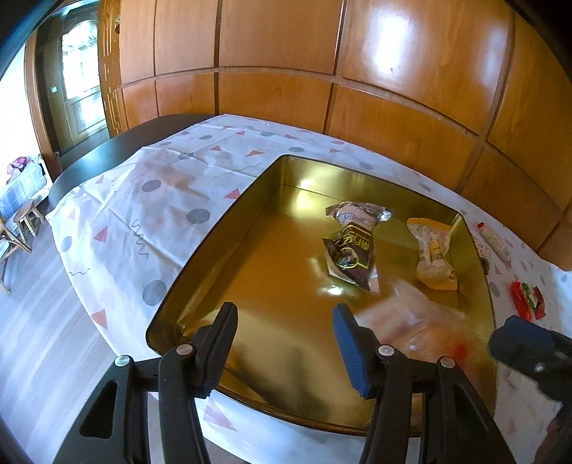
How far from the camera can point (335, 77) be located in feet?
1.319

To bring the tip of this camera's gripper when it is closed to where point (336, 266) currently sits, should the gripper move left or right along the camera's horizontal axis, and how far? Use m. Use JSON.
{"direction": "right", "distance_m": 0.048}

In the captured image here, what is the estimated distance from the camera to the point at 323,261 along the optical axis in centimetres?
23.0

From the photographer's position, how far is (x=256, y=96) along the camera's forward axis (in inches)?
20.68

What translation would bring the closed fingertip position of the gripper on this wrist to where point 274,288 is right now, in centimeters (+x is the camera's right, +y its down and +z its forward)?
(-0.9, 0.3, 7.3)

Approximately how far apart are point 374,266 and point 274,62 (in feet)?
1.882

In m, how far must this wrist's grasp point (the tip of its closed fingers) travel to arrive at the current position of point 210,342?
0.059

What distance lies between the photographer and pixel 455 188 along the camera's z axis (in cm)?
42.1

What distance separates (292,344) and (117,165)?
504 millimetres

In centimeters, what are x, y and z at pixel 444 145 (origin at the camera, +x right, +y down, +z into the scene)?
(38.0, -24.3, 37.4)

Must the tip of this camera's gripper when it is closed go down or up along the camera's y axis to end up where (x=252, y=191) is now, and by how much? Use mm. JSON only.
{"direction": "up", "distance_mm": 96}

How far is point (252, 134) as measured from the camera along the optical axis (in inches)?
17.93

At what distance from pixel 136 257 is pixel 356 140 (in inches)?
20.96

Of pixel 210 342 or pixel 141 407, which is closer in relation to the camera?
pixel 141 407

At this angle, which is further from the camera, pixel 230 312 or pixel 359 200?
pixel 359 200

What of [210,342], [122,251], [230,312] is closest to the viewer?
[210,342]

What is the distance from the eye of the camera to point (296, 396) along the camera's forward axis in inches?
5.52

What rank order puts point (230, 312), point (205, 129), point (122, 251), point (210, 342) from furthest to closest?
point (205, 129), point (122, 251), point (230, 312), point (210, 342)

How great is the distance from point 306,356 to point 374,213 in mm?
169

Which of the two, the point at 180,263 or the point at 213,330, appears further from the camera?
the point at 180,263

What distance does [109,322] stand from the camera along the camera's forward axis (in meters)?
0.164

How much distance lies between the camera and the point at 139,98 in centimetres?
70.8

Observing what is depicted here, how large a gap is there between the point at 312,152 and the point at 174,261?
327 millimetres

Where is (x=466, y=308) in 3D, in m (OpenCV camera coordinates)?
(0.209, 0.069, 0.180)

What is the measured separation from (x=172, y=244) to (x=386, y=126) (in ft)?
1.679

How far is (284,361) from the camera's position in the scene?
15.8cm

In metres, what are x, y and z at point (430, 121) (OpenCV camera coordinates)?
(0.336, -0.292, 0.359)
